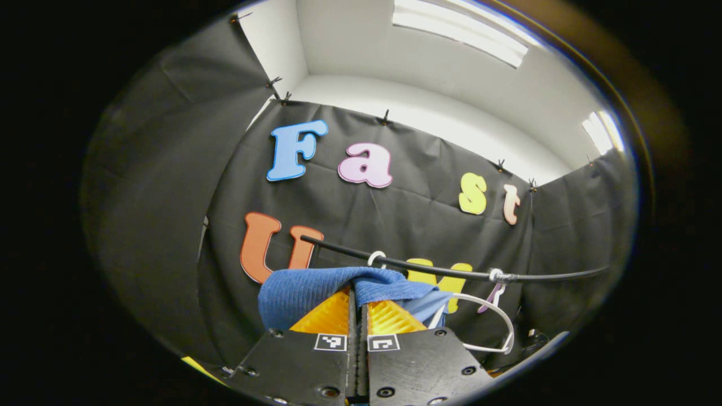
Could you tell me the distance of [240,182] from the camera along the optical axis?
0.58m

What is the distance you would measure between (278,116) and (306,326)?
90.9cm

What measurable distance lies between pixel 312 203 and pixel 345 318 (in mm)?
568

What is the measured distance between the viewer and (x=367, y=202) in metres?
0.66

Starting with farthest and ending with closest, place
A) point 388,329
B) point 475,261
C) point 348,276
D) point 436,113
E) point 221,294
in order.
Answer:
point 436,113 → point 475,261 → point 221,294 → point 348,276 → point 388,329

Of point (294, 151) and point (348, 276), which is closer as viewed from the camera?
point (348, 276)

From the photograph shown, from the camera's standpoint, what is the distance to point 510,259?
657 mm

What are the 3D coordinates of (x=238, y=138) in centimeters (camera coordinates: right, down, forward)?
(-49.5, -31.4, 56.0)

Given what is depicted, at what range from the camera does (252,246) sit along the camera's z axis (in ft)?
1.79

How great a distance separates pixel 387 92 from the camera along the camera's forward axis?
1350 millimetres

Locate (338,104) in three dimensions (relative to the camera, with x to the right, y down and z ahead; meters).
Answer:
(-0.182, -0.954, 1.250)

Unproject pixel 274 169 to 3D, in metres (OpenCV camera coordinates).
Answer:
(-0.331, -0.163, 0.626)

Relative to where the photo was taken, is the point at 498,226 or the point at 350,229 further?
the point at 498,226

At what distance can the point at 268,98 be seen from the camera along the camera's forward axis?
63.4 centimetres

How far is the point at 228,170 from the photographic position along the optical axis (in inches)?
21.95

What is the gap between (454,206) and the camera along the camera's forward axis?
70.8 centimetres

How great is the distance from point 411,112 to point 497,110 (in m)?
1.19

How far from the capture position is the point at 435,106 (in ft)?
4.41

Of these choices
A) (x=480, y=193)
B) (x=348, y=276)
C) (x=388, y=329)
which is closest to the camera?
(x=388, y=329)

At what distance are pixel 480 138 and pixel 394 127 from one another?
3.373 feet

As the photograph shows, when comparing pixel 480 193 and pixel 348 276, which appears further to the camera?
pixel 480 193

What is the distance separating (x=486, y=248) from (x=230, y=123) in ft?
4.14

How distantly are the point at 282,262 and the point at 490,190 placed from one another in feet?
3.33
